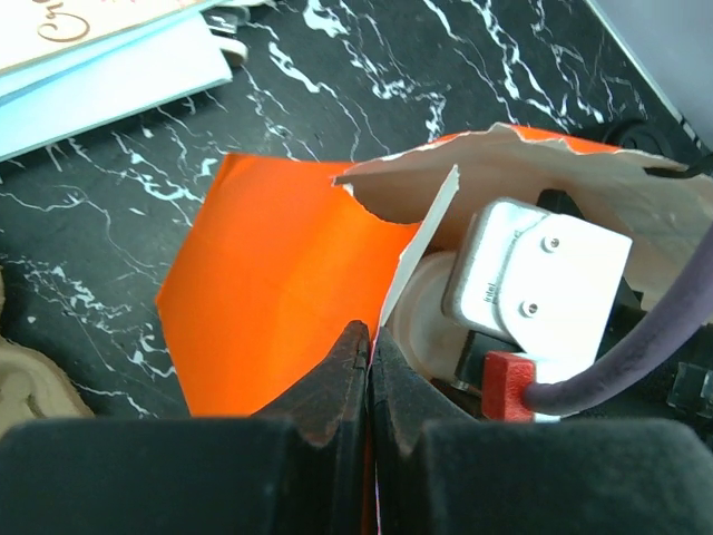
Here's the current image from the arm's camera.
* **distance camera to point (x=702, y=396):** 0.16m
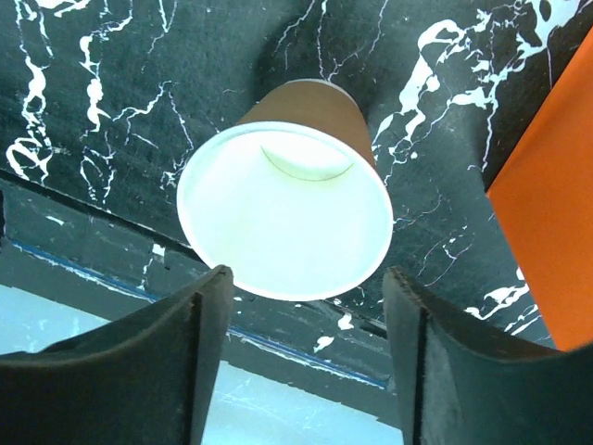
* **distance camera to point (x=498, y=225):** 0.26m
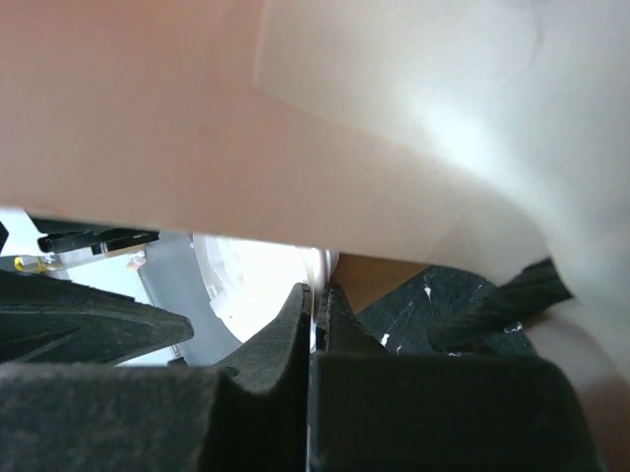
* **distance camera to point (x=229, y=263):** 0.18m
